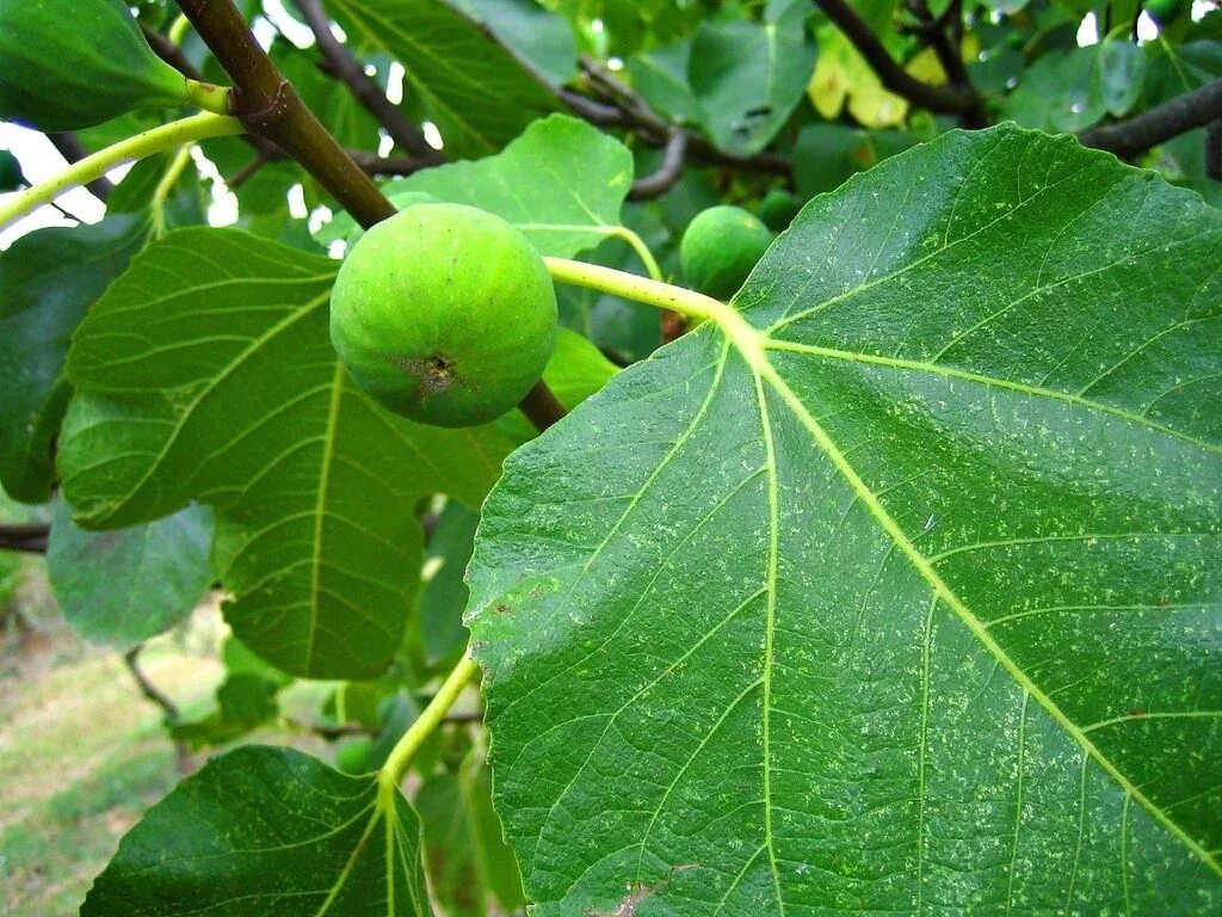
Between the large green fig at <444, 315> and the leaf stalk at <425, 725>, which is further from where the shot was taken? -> leaf stalk
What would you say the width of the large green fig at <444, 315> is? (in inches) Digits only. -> 1.7
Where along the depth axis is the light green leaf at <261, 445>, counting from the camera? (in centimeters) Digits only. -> 38.5
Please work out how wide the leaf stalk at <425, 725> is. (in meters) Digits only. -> 0.005
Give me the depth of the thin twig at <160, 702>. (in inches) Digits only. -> 28.4
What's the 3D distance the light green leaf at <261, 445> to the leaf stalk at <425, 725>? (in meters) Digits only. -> 0.106
